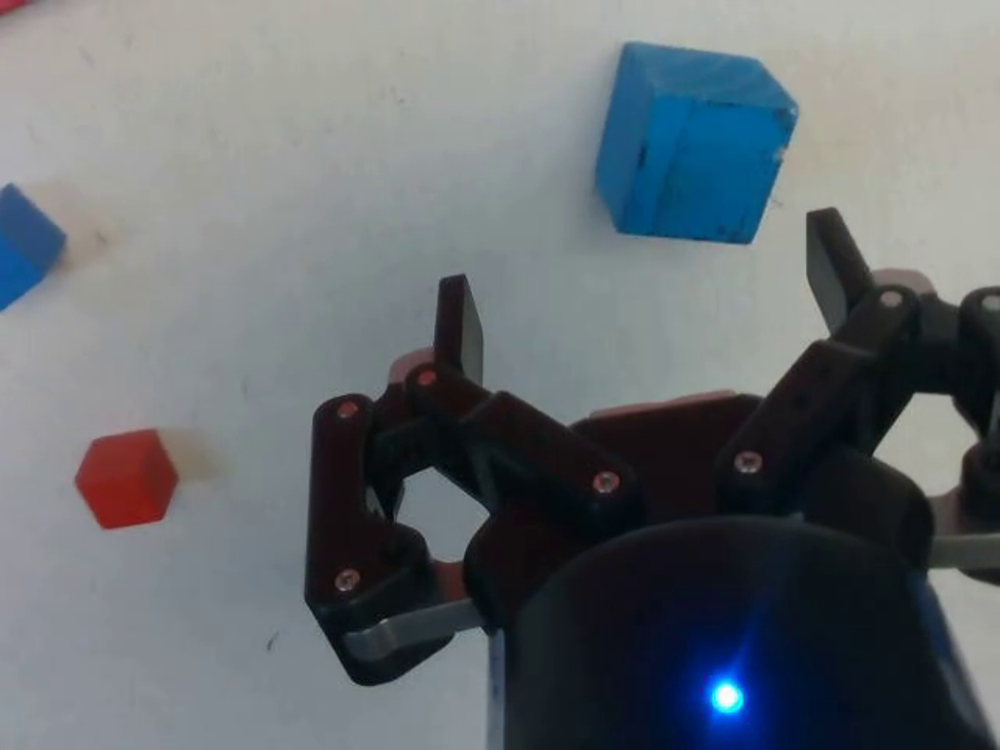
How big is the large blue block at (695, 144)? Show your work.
True size ~ 6.5 cm
Edges: (682, 237), (710, 52)
Size in the image = sqrt((710 - 682)**2 + (237 - 52)**2) = 187 px
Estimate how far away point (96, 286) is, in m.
0.37
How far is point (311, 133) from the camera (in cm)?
34.0
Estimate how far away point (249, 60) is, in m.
0.32
